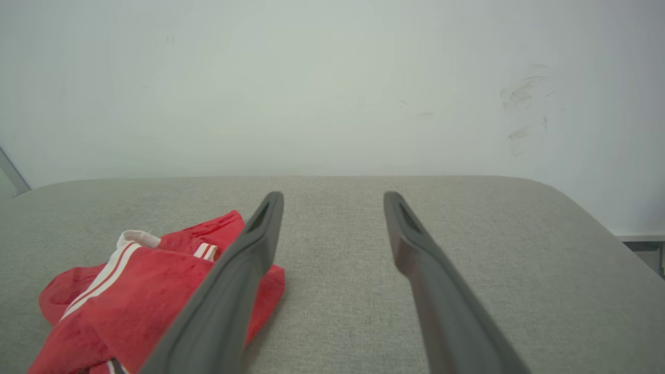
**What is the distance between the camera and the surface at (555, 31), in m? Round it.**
Roughly 0.45 m from the viewpoint.

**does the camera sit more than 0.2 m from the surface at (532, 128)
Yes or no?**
Yes

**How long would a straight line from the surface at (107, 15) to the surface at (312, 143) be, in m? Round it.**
~0.51 m

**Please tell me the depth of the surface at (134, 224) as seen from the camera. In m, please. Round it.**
Approximately 0.36 m.

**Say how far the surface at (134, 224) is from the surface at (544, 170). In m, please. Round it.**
Just about 0.83 m.

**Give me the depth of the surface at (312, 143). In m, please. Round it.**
Its depth is about 0.61 m.

